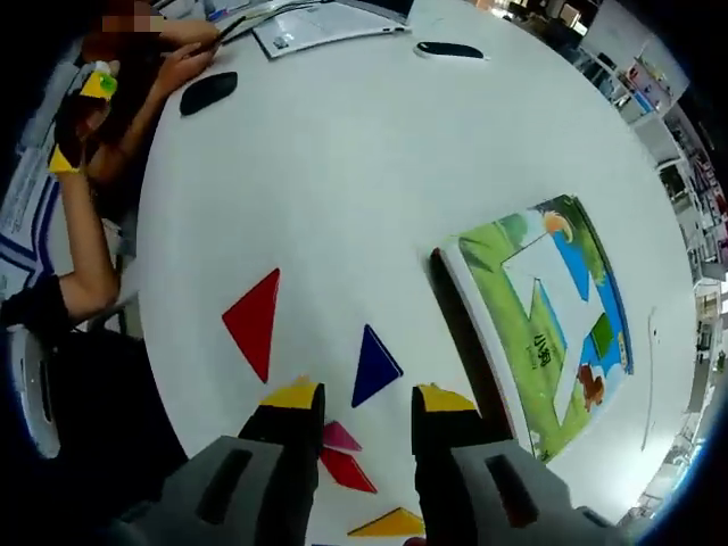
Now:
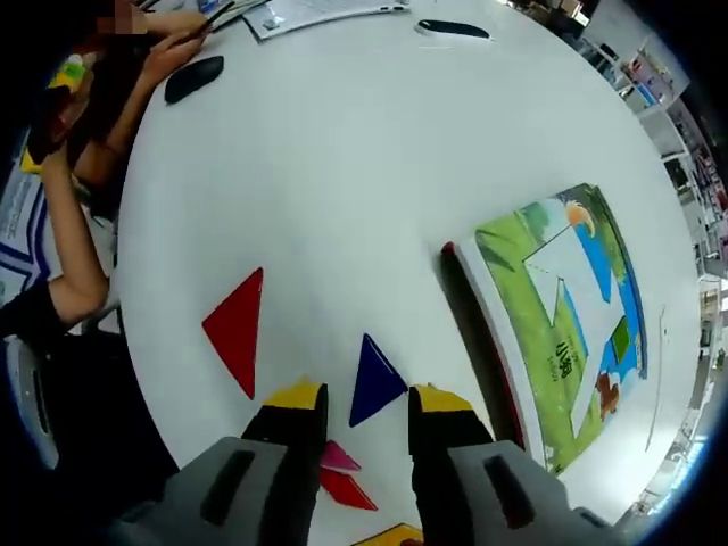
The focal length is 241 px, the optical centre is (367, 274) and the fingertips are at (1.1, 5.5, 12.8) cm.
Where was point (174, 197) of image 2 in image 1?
[194, 202]
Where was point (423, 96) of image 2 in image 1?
[418, 114]
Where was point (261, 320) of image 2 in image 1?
[276, 314]
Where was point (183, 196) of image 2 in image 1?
[203, 202]
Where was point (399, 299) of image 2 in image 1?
[394, 296]
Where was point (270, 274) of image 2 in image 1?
[286, 274]
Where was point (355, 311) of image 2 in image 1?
[357, 307]
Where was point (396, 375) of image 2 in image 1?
[392, 360]
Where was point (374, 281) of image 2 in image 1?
[373, 282]
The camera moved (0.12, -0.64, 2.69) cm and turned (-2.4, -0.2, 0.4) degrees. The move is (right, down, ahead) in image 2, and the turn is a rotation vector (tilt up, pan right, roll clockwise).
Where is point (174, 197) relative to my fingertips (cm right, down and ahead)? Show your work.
Same point in image 1: (194, 202)
Lens distortion: too large to triangulate
Depth ≈ 15.1 cm
Right of the camera ≈ -16.7 cm
Down from the camera ≈ -6.7 cm
Offset = (right, down, depth) − fingertips = (-16.7, -6.7, 15.1) − (1.1, 5.5, 12.8) = (-17.8, -12.2, 2.3) cm
Between the fingers? no
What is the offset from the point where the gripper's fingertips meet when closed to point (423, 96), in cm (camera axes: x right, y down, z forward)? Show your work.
Same point in image 1: (418, 114)
Lens distortion: too large to triangulate
Depth ≈ 16.6 cm
Right of the camera ≈ 5.0 cm
Down from the camera ≈ -15.8 cm
Offset = (right, down, depth) − fingertips = (5.0, -15.8, 16.6) − (1.1, 5.5, 12.8) = (3.9, -21.3, 3.8) cm
Between the fingers? no
